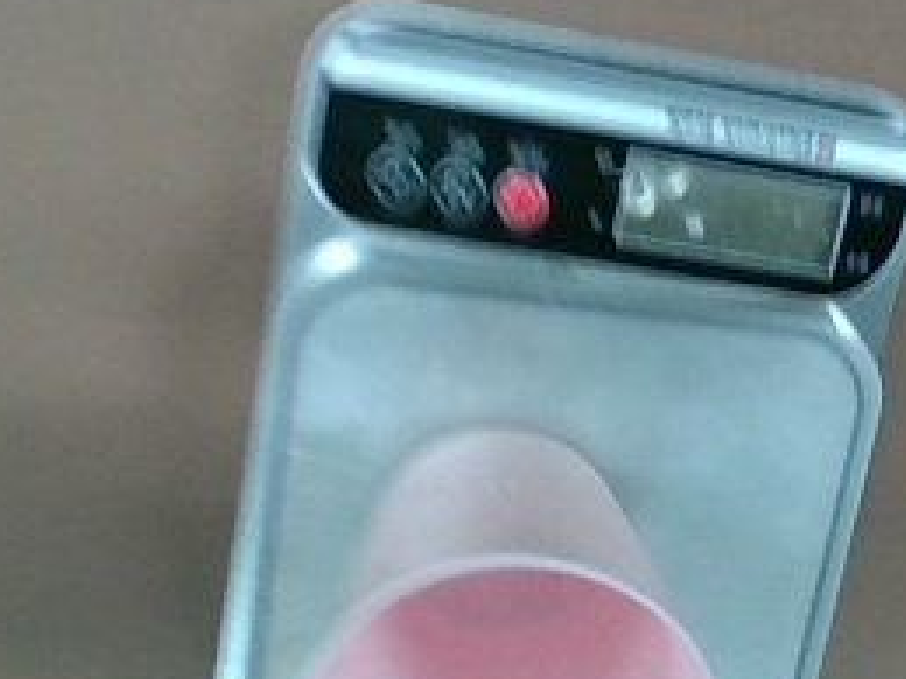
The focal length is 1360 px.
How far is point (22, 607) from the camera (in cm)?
35.1
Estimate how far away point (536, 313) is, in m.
0.313
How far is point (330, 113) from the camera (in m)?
0.305
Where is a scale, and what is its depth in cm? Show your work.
Location: (613, 246)
Opposite edges: (261, 394), (859, 486)
Span in the image = sqrt((859 - 261)^2 + (486 - 394)^2) = 605 px
Actual span ≈ 14.4 cm
Distance = focal length * actual span / span in the image = 1360 * 14.4 / 605 = 32.4 cm
